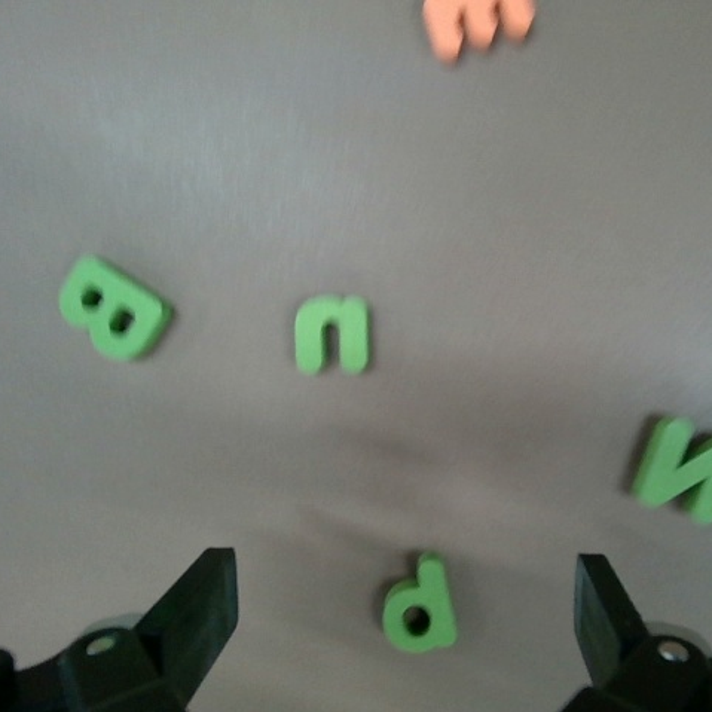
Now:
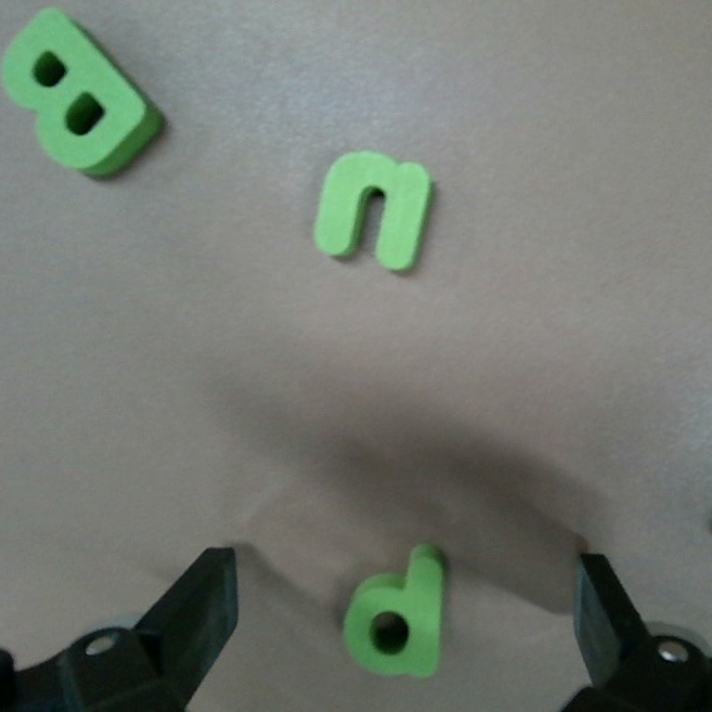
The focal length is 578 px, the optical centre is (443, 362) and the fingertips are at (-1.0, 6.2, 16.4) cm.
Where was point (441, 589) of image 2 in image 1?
[446, 581]
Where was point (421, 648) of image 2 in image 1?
[441, 626]
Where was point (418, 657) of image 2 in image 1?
[441, 633]
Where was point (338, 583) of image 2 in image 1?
[371, 593]
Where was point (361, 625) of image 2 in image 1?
[396, 621]
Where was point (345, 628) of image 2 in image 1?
[384, 625]
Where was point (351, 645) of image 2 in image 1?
[391, 637]
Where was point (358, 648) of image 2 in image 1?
[397, 638]
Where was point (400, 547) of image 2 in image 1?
[410, 558]
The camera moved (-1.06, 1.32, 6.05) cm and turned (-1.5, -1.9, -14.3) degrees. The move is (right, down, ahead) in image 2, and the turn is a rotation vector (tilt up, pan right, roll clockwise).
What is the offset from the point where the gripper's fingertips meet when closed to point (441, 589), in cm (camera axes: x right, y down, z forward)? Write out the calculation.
In image 1: (446, 581)
Lens distortion: small
Without the rotation = (446, 581) rotated by (1.5, 1.9, 14.3) degrees = (413, 560)
Disparity in y = 560 - 589 = -29 px
Pixels from centre = 560 - 362 = 198 px
Depth = (focal length · move down - pixels from centre · move ahead) / disparity = (578 · 1.32 - 198 · 6.05) / (-29) = (762.96 - 1197.9) / (-29) = -434.94 / (-29) = 15.0 cm
Right of the camera = (x - centre x) · depth / focal length = (441 - 443) · 15.0 / 578 = -0.1 cm
Down from the camera = (y - centre y) · depth / focal length = (589 - 362) · 15.0 / 578 = 5.9 cm
From the fingertips = (right, down, depth) - fingertips = (-0.1, 5.9, 15.0) - (-1.0, 6.2, 16.4) = (0.9, -0.3, -1.4) cm
Would closing now pinch that exact spot? yes
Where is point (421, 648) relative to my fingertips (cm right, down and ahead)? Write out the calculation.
In image 1: (441, 626)
Lens distortion: small
Without the rotation = (441, 626) rotated by (1.5, 1.9, 14.3) degrees = (397, 602)
Disparity in y = 602 - 648 = -46 px
Pixels from centre = 602 - 362 = 240 px
Depth = (focal length · move down - pixels from centre · move ahead) / disparity = (578 · 1.32 - 240 · 6.05) / (-46) = (762.96 - 1452) / (-46) = -689.04 / (-46) = 15.0 cm
Right of the camera = (x - centre x) · depth / focal length = (421 - 443) · 15.0 / 578 = -0.6 cm
Down from the camera = (y - centre y) · depth / focal length = (648 - 362) · 15.0 / 578 = 7.4 cm
From the fingertips = (right, down, depth) - fingertips = (-0.6, 7.4, 15.0) - (-1.0, 6.2, 16.4) = (0.4, 1.2, -1.4) cm
Would closing now pinch that exact spot? maybe
